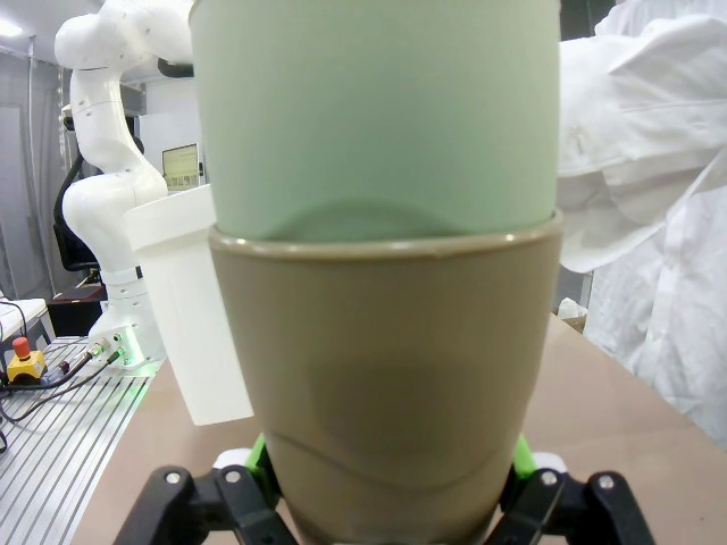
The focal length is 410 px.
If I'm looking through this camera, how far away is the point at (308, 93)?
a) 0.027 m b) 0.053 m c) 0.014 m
b
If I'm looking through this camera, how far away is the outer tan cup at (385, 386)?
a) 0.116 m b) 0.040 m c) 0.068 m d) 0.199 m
c
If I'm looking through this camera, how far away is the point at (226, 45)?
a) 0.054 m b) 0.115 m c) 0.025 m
a
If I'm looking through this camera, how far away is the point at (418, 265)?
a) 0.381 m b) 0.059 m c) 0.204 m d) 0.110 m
b
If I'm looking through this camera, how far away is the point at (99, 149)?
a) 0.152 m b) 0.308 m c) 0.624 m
c
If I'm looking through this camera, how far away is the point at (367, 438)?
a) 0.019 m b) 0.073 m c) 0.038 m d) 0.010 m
b
